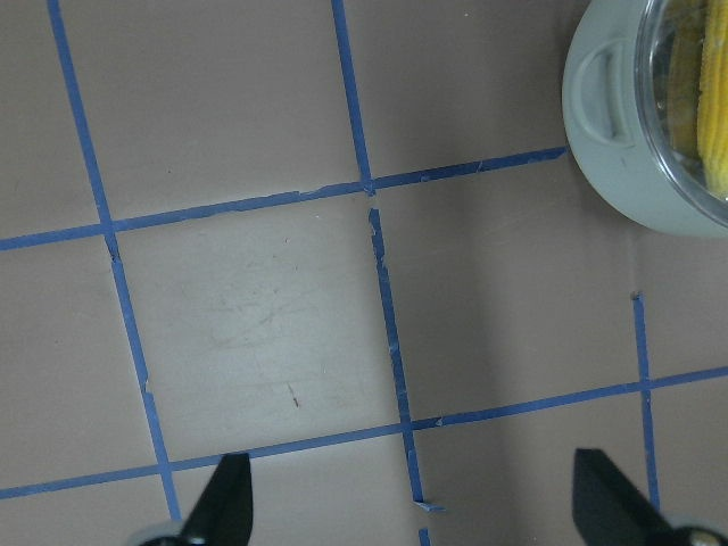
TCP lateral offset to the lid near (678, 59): 22.9 centimetres to the right
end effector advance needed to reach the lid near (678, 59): 26.6 centimetres
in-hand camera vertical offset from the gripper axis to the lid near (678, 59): 19.7 centimetres up
